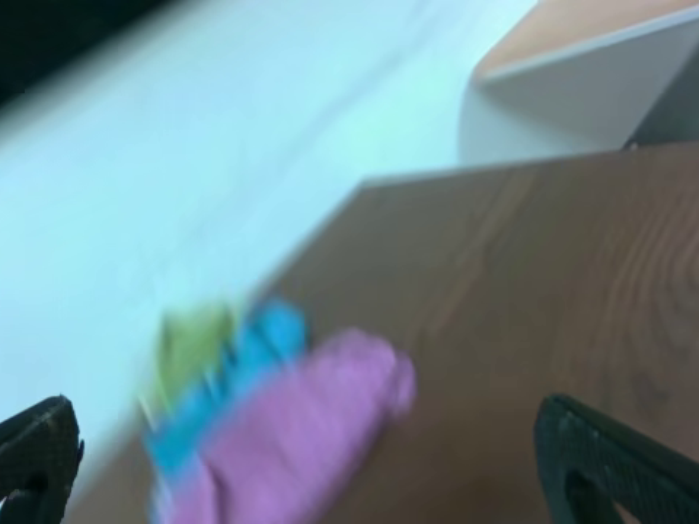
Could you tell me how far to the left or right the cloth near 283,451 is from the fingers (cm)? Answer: Left 1.5 centimetres.
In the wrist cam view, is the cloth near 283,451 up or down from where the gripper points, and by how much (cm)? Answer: Down 22.3 centimetres.
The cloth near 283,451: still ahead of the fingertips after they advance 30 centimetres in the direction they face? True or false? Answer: False.
